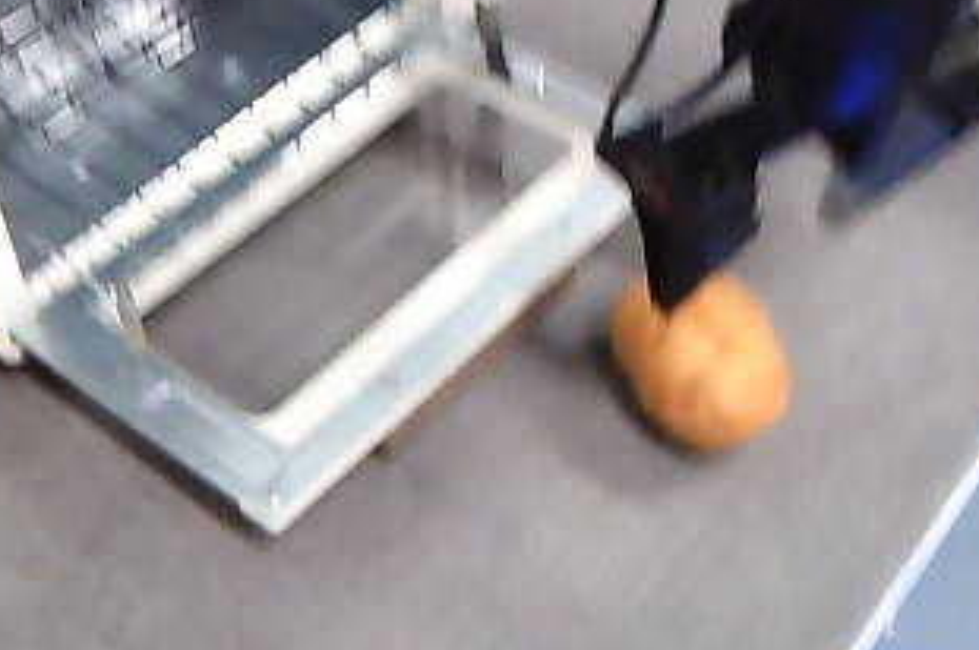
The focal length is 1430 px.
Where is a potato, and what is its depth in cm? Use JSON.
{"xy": [699, 361], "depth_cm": 60.3}
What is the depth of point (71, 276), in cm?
63.4
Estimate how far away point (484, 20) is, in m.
0.735
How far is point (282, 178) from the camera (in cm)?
68.1
